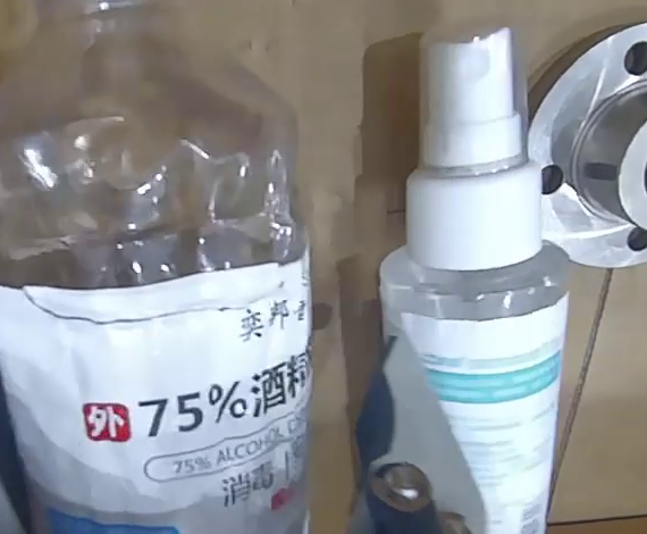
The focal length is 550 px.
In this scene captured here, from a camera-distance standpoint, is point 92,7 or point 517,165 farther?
point 517,165

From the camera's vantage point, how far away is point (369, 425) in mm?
110

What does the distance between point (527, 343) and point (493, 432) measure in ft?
0.08

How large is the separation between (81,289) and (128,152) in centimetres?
2.2

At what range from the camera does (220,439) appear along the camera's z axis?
0.292 ft

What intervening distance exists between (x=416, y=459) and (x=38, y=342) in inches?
2.70

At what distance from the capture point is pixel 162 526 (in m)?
0.09

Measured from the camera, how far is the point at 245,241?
8.5cm

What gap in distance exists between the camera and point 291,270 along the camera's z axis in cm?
9.3

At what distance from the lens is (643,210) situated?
16.2 centimetres

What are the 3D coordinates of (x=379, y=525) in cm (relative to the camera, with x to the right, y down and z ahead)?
(0.9, 4.0, 8.4)

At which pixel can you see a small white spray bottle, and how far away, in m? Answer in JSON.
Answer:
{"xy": [482, 325], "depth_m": 0.144}

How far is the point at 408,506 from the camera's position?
0.285ft

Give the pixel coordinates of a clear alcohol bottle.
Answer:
(145, 284)

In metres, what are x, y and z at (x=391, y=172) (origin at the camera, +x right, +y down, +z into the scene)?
(0.018, -0.026, 0.165)

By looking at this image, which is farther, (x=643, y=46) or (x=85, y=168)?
(x=643, y=46)

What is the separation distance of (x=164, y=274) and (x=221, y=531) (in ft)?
0.17

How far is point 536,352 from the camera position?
0.486 feet

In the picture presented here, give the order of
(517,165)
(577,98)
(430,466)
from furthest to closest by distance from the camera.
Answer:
1. (577,98)
2. (517,165)
3. (430,466)
